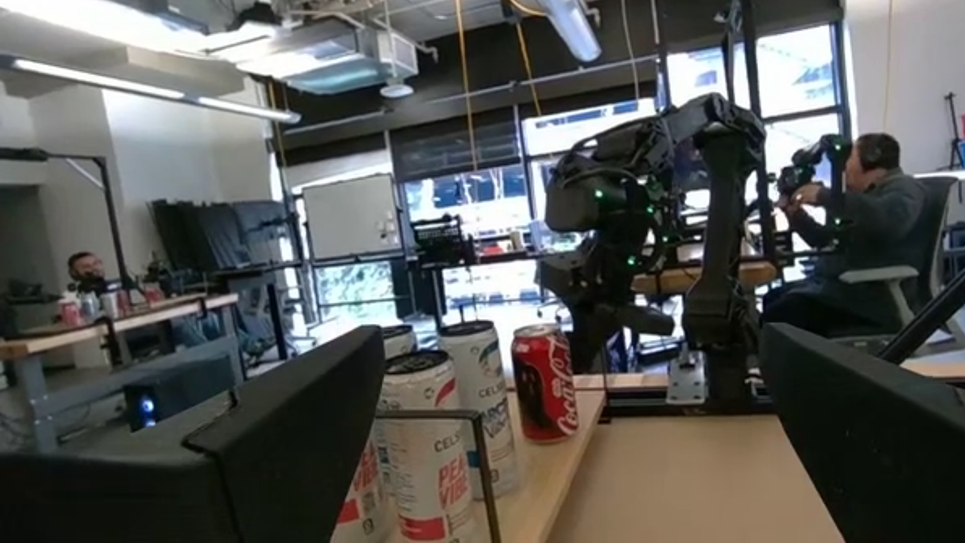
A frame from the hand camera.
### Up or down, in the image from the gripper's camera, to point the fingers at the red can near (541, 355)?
down

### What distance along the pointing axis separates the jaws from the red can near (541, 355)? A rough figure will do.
38 cm

